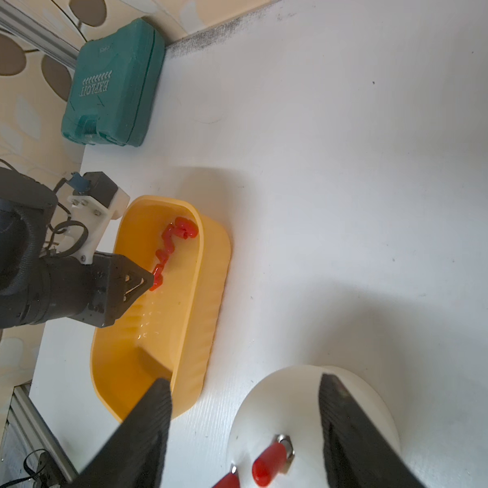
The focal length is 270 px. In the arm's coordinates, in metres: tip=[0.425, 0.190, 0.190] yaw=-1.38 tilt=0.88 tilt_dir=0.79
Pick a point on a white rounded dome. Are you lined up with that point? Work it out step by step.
White rounded dome: at (288, 393)
Going straight down, the gripper lands at: (358, 342)
Gap right in the picture ~ -0.027 m
Gap up in the picture ~ -0.023 m
Picture right, in the arm's axes = (cos(yaw), sin(yaw)) = (cos(-1.38), sin(-1.38)) = (0.190, -0.982)
Picture up, in the arm's axes = (-sin(yaw), cos(yaw)) = (0.982, 0.190)
Move = gap right * picture right + gap up * picture up = -0.027 * (0.190, -0.982) + (-0.023) * (0.982, 0.190) = (-0.028, 0.022) m
New position = tip + move = (0.425, 0.190) + (-0.028, 0.022) = (0.397, 0.212) m
Length of the move = sqrt((-0.028)**2 + 0.022**2) = 0.036 m
Lined up (within 0.02 m)? 0.036 >= 0.02, so no
